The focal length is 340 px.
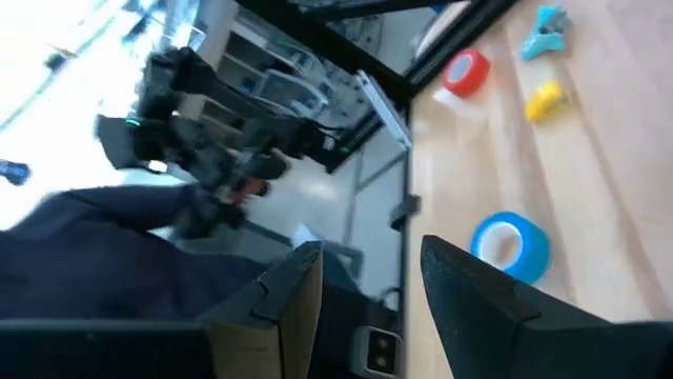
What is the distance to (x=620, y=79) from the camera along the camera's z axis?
280 millimetres

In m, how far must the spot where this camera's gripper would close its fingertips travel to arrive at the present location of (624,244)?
0.220

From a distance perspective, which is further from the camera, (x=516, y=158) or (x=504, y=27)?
(x=504, y=27)

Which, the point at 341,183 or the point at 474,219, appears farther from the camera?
the point at 341,183

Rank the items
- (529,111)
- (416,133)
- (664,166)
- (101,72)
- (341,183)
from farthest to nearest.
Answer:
(101,72)
(341,183)
(416,133)
(529,111)
(664,166)

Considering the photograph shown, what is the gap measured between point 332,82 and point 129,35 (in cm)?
227.5

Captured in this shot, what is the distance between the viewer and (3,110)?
3111 mm

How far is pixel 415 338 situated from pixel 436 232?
0.121 m

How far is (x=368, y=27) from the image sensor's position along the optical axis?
4269mm

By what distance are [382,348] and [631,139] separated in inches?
11.19

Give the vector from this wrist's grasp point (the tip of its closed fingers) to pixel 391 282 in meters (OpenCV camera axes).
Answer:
(0.059, 0.098, 0.327)

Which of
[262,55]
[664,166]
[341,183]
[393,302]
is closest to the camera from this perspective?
[664,166]

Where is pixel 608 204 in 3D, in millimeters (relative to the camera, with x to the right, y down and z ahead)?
(200, 10, 248)

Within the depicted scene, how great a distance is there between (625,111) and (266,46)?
16.572ft

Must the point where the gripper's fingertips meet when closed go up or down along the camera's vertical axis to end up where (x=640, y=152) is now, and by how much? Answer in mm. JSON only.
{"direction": "up", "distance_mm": 47}

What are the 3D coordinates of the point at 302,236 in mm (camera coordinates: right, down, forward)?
(-125, 158, 1206)

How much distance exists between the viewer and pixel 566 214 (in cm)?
27.3

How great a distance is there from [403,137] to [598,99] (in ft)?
0.934

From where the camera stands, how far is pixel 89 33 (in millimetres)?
3225

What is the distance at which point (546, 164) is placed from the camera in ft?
1.012

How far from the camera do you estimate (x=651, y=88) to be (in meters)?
0.256

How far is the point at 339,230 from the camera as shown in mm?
2430

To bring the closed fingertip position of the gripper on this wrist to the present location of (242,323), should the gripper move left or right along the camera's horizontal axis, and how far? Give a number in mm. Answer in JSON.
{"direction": "left", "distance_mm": 26}

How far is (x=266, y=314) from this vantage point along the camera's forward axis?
5.9cm

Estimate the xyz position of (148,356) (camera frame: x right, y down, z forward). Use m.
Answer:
(-0.020, 0.017, 0.035)

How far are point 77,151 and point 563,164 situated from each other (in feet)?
14.529

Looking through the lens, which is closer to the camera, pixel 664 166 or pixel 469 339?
pixel 469 339
